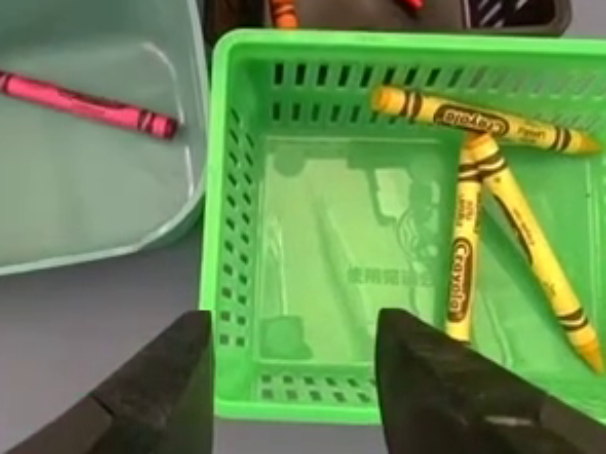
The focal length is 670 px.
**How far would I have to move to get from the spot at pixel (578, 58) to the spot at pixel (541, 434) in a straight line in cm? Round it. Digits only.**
17

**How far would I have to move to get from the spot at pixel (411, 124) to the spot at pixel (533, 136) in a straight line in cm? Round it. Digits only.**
4

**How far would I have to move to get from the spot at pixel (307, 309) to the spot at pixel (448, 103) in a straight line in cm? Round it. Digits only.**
9

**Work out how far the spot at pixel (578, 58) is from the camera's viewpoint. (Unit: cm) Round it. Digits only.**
21

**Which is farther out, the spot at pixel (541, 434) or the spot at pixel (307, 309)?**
spot at pixel (307, 309)

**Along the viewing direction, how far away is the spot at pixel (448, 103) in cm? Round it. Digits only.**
23

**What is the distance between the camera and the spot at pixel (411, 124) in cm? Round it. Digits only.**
24

